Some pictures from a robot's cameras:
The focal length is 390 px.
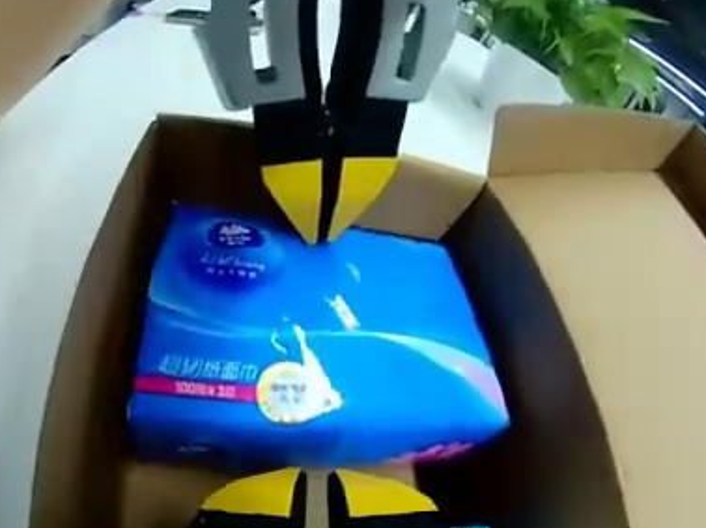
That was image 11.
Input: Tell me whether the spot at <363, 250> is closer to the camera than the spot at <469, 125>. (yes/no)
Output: yes
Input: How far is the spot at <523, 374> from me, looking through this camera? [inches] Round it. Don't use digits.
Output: six inches
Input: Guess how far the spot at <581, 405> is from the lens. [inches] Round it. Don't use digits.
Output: four inches
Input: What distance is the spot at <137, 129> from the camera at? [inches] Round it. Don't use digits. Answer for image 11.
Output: ten inches
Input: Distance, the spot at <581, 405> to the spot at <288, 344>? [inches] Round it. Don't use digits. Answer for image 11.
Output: four inches
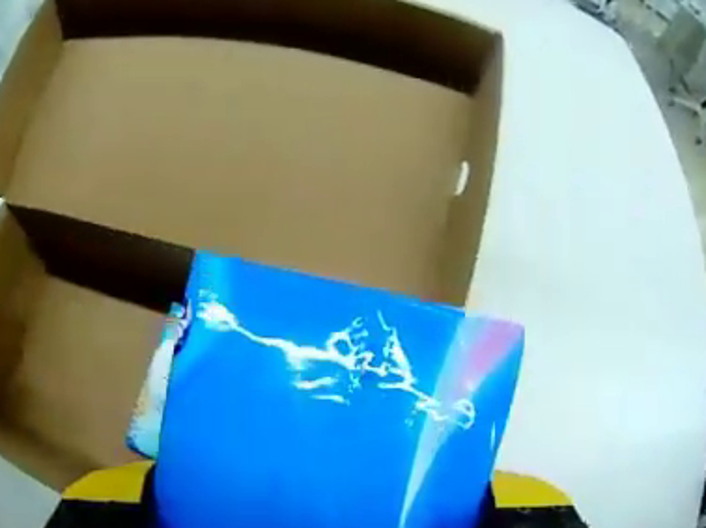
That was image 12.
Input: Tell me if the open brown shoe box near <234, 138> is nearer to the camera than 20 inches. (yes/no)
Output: yes
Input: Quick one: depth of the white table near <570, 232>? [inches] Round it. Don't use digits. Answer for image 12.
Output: fourteen inches
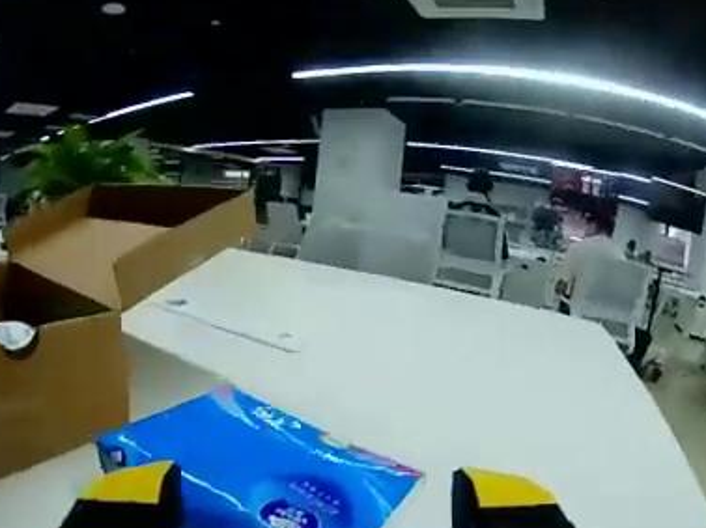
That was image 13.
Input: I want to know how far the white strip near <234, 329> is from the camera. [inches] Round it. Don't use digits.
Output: nineteen inches
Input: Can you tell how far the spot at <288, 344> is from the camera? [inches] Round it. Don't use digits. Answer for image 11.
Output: five inches
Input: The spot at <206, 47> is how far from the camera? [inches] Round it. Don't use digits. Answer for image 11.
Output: four inches
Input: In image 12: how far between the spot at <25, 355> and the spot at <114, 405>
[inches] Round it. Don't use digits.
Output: four inches
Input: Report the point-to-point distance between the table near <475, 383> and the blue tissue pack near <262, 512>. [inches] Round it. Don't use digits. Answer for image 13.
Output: thirteen inches
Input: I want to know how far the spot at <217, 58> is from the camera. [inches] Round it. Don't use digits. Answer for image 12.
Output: eight inches
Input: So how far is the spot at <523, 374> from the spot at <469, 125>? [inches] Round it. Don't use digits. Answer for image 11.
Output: eighteen inches
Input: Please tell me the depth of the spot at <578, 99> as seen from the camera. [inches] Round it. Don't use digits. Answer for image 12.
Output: eighteen inches
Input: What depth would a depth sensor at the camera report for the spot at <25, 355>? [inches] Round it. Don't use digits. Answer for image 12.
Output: nine inches
